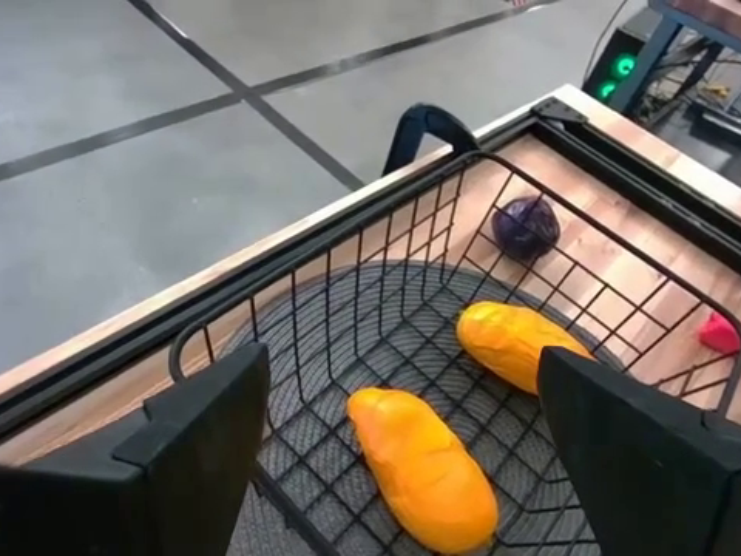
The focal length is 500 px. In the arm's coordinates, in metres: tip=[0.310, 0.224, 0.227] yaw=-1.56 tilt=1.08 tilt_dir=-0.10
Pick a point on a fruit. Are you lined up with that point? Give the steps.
Fruit: pixel (436, 488)
Going straight down, the gripper lands: below the picture
Error right in the picture ≈ 0.064 m
Error up in the picture ≈ 0.041 m
Picture right, in the arm's axes = (cos(yaw), sin(yaw)) = (cos(-1.56), sin(-1.56)) = (0.011, -1.000)
Picture up, in the arm's axes = (-sin(yaw), cos(yaw)) = (1.000, 0.011)
Move = error right * picture right + error up * picture up = 0.064 * (0.011, -1.000) + 0.041 * (1.000, 0.011) = (0.042, -0.064) m
Goal = tip + move = (0.310, 0.224) + (0.042, -0.064) = (0.352, 0.160) m
Length of the move = sqrt(0.042^2 + (-0.064)^2) = 0.077 m
Lined up (within 0.02 m)? 0.077 >= 0.02, so no
